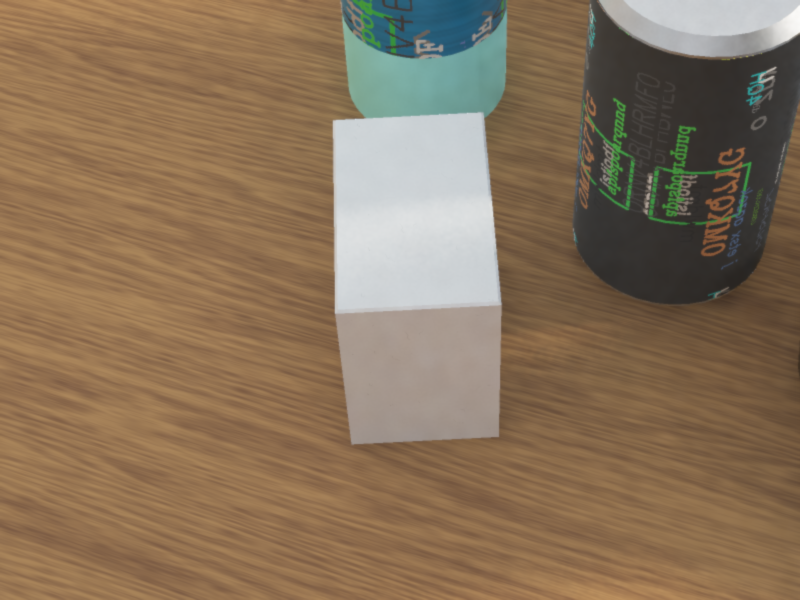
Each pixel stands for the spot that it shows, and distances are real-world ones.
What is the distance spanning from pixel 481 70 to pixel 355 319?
0.152m

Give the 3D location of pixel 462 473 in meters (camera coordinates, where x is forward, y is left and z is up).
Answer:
(0.480, -0.020, -0.054)

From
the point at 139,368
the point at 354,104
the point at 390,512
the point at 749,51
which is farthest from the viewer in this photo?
the point at 354,104

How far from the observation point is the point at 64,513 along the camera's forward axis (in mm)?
477

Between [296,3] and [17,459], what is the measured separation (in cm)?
22.5

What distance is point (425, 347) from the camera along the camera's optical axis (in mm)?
446

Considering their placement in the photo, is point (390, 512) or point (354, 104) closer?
point (390, 512)

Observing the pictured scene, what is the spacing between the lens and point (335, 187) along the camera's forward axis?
0.459 metres

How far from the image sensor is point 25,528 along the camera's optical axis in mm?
474

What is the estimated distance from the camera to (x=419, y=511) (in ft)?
1.549

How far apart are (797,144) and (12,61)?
0.990 ft

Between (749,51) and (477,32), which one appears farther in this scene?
(477,32)

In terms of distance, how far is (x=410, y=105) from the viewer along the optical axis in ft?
1.818

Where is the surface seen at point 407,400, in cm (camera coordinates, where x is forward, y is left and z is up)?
(46.8, -0.2, -3.1)

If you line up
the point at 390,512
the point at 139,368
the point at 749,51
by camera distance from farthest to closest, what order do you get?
the point at 139,368 → the point at 390,512 → the point at 749,51

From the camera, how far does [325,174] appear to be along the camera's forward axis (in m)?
0.558

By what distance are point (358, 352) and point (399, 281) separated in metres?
0.026

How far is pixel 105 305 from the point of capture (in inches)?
20.69

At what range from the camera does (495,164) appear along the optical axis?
55.7 centimetres

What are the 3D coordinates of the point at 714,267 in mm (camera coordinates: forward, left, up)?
(496, -102, 11)

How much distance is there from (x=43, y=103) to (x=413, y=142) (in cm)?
18.5
